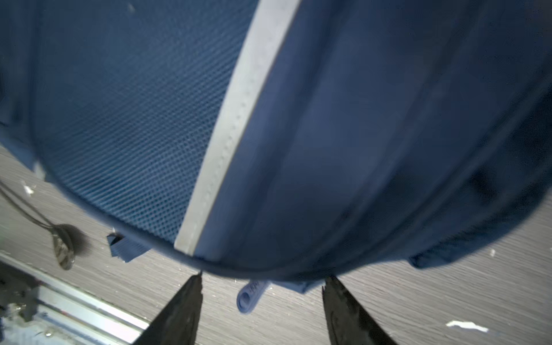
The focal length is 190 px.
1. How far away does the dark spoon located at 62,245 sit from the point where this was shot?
~22.7 cm.
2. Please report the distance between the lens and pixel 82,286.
~25.2 cm.
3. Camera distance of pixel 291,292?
~20.2 cm.
